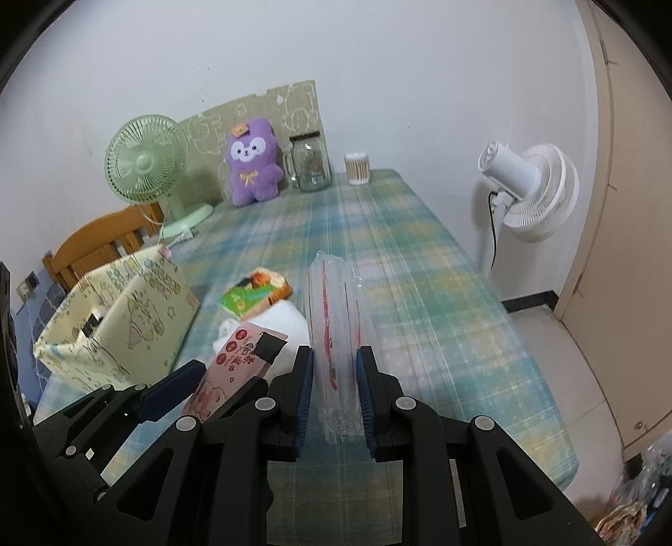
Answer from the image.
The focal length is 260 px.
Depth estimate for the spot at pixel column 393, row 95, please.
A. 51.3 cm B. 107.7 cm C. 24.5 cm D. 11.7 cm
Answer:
A. 51.3 cm
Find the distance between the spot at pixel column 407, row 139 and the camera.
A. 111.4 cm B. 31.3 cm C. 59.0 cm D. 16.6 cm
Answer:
C. 59.0 cm
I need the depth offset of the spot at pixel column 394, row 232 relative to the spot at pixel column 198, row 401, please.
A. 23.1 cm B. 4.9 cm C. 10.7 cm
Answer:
A. 23.1 cm
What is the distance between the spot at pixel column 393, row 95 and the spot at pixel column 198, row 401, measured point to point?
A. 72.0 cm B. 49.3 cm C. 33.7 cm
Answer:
A. 72.0 cm
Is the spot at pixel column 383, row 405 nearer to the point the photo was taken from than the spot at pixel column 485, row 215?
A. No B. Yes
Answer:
B. Yes
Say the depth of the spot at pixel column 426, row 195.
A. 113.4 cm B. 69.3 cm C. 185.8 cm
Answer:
B. 69.3 cm
